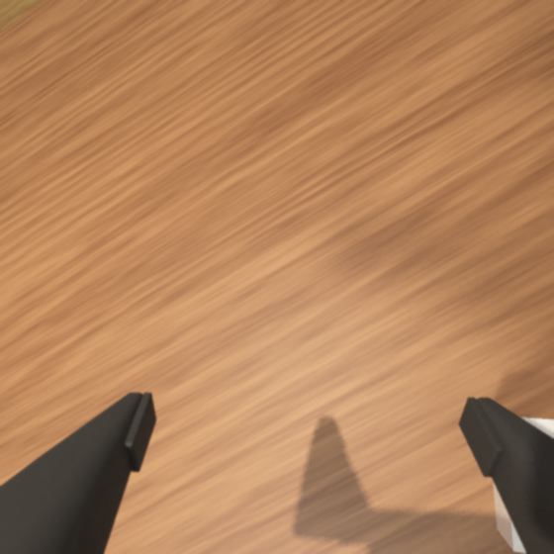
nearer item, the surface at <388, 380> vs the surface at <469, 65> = The surface at <388, 380>.
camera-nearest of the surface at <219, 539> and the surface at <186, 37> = The surface at <219, 539>.
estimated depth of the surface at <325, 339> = 235 mm.
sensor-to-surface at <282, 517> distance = 214 mm.
